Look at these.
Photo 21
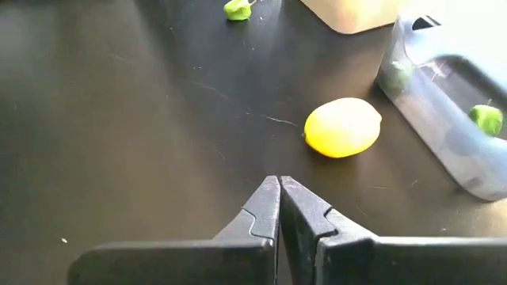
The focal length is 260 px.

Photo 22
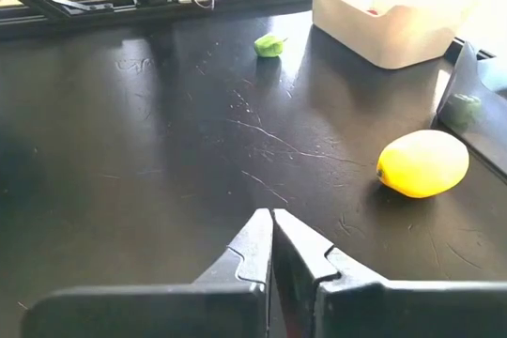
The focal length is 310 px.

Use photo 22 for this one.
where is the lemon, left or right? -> right
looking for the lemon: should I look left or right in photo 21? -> right
